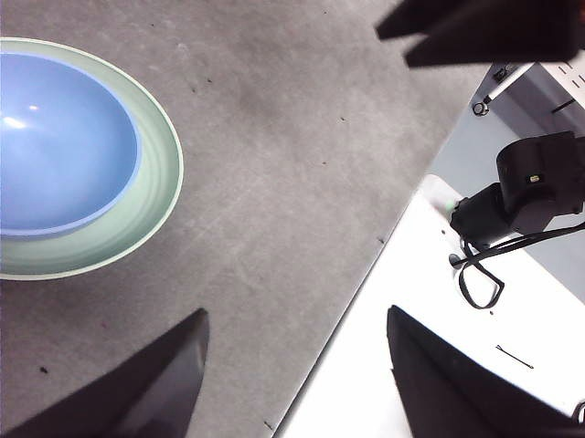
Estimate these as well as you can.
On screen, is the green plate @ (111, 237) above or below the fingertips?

Above

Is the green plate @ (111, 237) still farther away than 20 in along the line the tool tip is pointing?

No

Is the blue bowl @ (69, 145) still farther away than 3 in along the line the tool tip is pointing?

Yes

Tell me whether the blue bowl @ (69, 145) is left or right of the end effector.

Left

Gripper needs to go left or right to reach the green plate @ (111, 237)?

Left

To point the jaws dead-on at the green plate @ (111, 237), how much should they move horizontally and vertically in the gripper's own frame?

Left 5.1 in, down 1.6 in

